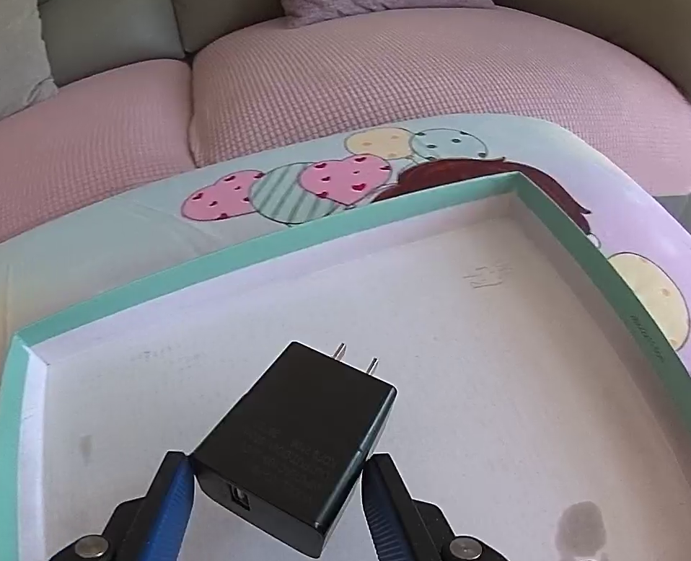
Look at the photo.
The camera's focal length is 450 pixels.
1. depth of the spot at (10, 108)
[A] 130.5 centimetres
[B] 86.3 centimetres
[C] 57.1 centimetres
C
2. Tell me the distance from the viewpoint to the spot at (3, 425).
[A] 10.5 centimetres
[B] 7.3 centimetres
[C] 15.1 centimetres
C
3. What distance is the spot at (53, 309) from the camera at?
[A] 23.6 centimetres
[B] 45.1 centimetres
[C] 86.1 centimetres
A
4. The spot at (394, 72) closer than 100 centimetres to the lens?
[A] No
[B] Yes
B
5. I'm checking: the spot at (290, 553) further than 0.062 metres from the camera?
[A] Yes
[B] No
A
